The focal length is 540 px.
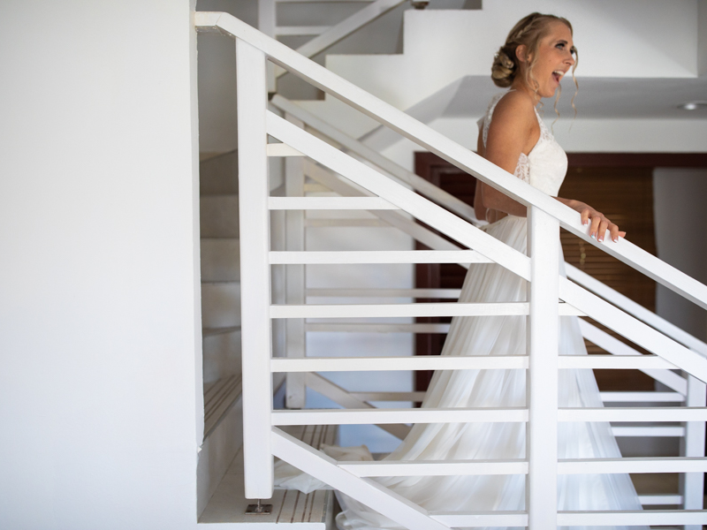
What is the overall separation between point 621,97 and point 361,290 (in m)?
1.65

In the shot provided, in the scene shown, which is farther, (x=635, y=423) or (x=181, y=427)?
(x=635, y=423)

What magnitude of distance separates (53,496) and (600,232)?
1386 millimetres

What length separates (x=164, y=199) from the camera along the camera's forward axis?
125 centimetres

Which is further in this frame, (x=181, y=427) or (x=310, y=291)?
(x=310, y=291)

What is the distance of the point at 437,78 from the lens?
2.33 m

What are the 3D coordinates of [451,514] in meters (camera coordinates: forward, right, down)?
(1.23, 0.23, 0.58)

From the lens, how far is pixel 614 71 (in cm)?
229

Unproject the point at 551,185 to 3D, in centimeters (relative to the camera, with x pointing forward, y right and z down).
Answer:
(162, 60, -24)

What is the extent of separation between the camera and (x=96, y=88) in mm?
1255

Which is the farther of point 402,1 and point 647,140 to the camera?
point 647,140

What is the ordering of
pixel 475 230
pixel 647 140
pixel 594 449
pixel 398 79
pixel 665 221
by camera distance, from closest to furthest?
1. pixel 475 230
2. pixel 594 449
3. pixel 398 79
4. pixel 647 140
5. pixel 665 221

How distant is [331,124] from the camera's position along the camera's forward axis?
2387mm

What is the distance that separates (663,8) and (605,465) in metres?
2.02

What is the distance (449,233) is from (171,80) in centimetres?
73

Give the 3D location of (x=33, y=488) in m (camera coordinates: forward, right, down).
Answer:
(1.28, -0.75, 0.52)

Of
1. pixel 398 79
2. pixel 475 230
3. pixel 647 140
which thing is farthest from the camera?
pixel 647 140

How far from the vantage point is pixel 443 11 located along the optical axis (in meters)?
2.30

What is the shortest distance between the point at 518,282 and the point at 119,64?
119 cm

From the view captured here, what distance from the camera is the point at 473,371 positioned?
1567mm

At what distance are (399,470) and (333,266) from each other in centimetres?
214

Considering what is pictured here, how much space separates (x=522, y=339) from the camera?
59.5 inches

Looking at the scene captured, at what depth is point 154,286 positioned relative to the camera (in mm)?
1261
